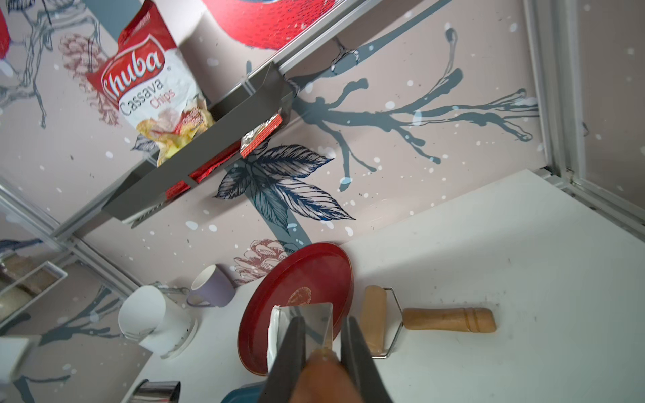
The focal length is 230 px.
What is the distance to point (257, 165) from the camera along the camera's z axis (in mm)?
558

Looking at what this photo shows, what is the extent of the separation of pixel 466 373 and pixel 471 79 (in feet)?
1.52

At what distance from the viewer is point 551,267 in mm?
317

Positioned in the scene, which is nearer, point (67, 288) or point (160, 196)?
point (160, 196)

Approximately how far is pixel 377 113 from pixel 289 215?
0.33 meters

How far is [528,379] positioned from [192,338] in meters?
0.74

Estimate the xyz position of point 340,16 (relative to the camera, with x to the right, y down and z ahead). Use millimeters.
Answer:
(28, -281, 375)

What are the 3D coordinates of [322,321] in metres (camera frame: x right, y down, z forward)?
(0.000, 0.044, 0.087)

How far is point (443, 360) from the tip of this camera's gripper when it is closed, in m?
0.30

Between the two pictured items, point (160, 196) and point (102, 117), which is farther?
point (102, 117)

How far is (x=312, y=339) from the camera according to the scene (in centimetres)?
7.9

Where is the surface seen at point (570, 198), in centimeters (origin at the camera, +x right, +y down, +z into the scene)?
(41.1, -0.1, 37.5)

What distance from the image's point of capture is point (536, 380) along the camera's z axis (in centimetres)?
24.7

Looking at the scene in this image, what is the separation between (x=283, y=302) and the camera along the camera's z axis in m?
0.56

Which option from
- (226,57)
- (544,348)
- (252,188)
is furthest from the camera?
(252,188)

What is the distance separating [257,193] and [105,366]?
0.65 m

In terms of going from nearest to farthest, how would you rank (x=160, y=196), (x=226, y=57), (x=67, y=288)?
1. (x=160, y=196)
2. (x=226, y=57)
3. (x=67, y=288)

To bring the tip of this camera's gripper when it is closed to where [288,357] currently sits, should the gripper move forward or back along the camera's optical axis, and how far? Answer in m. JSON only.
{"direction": "back", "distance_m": 0.026}

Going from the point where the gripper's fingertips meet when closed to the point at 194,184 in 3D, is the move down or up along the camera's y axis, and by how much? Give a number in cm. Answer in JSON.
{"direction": "up", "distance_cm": 7.4}

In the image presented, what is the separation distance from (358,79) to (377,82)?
38mm

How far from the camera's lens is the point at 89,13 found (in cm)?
42.8

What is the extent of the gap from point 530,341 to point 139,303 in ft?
2.78

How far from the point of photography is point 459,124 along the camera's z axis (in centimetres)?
47.8

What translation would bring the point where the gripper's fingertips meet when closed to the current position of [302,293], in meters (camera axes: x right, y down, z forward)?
(-0.051, 0.161, 0.446)

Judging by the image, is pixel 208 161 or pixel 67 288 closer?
pixel 208 161

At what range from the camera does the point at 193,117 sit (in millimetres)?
380

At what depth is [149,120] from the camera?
379mm
